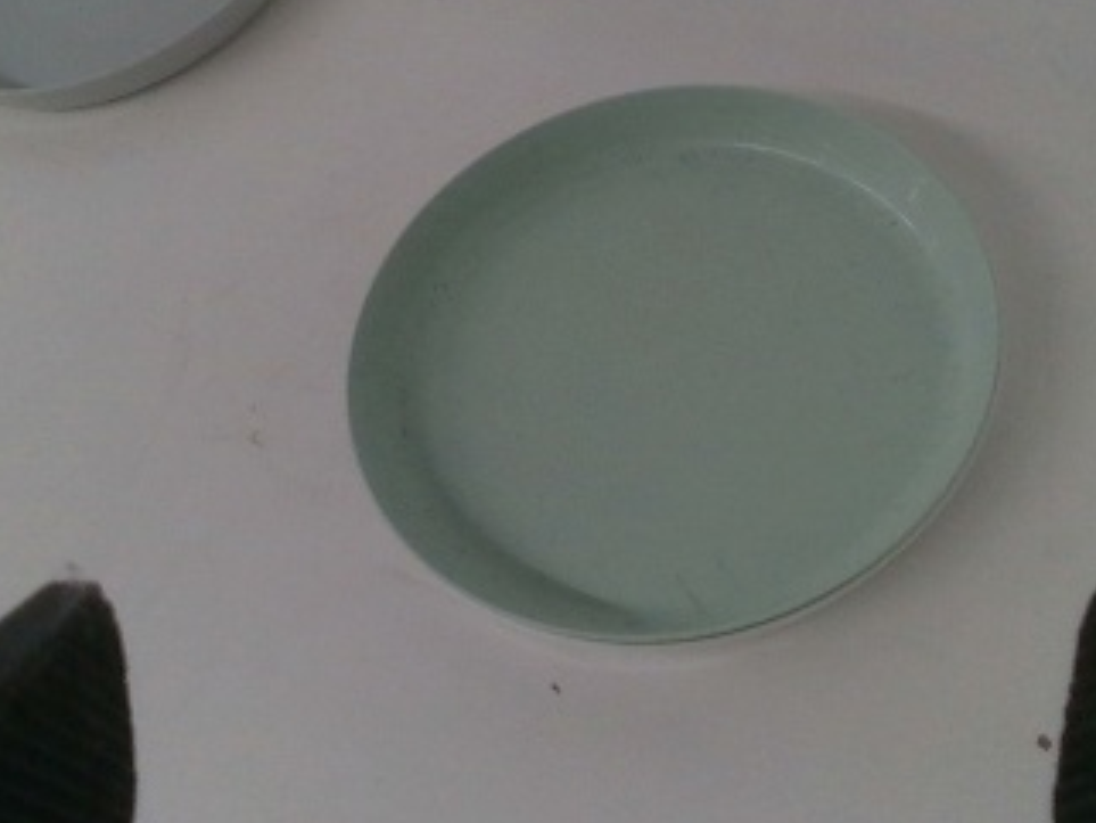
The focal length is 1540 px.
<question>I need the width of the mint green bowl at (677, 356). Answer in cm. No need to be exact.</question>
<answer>Approx. 18cm.</answer>
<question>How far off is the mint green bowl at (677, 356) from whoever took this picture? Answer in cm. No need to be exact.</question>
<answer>Approx. 45cm.</answer>
